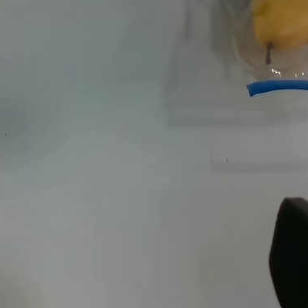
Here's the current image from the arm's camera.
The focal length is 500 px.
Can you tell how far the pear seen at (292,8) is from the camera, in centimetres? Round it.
Around 45 centimetres
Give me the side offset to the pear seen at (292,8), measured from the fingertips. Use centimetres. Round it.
19 centimetres to the right
